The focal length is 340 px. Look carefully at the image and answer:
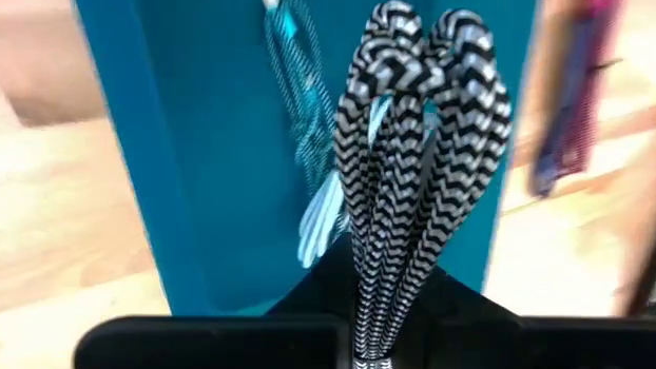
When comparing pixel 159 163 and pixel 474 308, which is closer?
pixel 474 308

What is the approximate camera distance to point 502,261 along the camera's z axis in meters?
0.35

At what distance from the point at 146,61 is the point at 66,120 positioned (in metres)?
0.05

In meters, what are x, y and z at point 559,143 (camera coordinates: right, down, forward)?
(0.196, -0.034, 0.286)

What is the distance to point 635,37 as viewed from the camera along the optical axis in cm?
30.1

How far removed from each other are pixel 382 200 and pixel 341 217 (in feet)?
0.48

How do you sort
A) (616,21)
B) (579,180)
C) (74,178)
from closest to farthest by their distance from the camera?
(74,178) → (616,21) → (579,180)

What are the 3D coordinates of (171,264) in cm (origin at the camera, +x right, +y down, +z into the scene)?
(-9.1, 4.6, 19.8)

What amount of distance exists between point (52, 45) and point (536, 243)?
0.42m

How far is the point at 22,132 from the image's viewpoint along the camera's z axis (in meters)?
0.16

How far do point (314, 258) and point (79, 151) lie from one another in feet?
0.45

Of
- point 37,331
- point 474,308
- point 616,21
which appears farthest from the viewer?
point 616,21

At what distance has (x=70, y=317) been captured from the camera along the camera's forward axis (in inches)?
7.86

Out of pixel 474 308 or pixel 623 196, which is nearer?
pixel 474 308

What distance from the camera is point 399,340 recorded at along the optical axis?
7.5 centimetres

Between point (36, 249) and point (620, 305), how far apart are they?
682mm

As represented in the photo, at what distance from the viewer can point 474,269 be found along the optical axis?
227 mm

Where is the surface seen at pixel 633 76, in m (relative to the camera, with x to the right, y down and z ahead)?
(0.288, -0.102, 0.319)

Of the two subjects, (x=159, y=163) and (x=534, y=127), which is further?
(x=534, y=127)

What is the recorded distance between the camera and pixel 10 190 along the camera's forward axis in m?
0.17

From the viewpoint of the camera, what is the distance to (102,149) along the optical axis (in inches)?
6.91

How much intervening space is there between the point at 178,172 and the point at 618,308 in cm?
62.8

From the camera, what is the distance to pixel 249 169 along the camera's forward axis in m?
0.21
